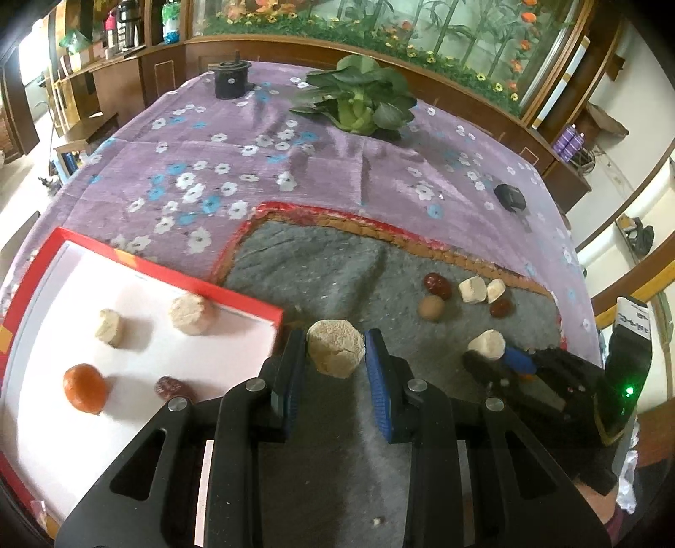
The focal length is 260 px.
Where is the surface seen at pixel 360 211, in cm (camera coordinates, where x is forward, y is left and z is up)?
(24.4, -2.5, 6.1)

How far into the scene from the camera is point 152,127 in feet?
0.889

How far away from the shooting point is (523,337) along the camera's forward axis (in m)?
0.223

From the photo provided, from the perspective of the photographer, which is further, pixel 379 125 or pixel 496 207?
pixel 496 207

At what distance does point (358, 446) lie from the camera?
14.7 centimetres

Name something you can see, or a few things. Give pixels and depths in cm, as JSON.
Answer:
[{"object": "red-rimmed white tray", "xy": [236, 297], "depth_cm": 15.3}]

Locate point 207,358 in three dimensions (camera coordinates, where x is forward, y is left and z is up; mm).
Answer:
(150, 83, -55)

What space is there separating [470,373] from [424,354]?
5.1 cm

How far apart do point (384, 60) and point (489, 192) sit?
3.075ft

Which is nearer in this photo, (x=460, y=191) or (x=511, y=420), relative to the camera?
(x=511, y=420)

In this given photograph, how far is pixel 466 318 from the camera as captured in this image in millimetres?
217

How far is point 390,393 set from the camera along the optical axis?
7.6 cm

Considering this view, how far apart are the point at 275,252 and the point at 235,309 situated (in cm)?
5.9

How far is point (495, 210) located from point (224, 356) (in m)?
0.392

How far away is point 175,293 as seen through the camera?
0.549 feet

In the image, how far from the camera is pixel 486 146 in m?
0.461

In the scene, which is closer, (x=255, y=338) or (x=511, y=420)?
(x=511, y=420)

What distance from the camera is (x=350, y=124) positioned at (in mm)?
315
